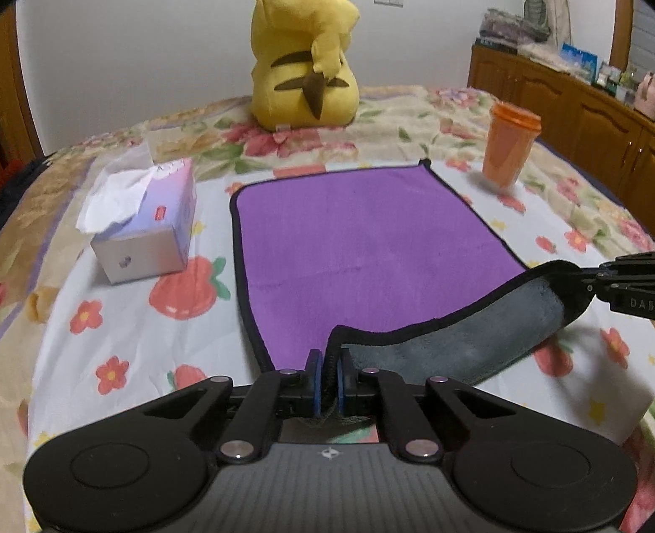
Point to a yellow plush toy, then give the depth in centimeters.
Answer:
[304, 64], 53.6 centimeters

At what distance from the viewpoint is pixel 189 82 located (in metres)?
1.267

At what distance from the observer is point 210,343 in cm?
22.9

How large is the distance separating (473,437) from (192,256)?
1.004 feet

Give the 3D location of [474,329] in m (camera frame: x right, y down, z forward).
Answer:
(0.102, 0.043, 0.198)

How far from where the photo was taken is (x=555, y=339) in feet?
0.764

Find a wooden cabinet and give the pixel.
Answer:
(581, 106)

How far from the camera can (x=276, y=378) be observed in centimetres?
9.8

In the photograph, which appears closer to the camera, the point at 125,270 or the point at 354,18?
the point at 125,270

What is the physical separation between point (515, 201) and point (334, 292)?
1.144ft

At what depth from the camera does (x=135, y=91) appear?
1.184 meters

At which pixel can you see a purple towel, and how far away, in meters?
(363,237), 0.325 meters

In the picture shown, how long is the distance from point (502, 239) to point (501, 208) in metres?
0.091

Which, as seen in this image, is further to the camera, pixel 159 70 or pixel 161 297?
pixel 159 70

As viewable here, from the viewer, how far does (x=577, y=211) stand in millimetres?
448

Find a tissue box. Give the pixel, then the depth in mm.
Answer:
(144,228), 249 mm

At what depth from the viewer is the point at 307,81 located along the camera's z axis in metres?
0.529

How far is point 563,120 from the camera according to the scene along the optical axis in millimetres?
1052

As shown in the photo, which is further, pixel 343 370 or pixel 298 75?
pixel 298 75

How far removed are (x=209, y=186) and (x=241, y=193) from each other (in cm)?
6.5

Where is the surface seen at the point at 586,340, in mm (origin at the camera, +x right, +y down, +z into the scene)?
(262, 71, 229)

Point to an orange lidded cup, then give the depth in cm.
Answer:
(510, 148), 37.7 cm
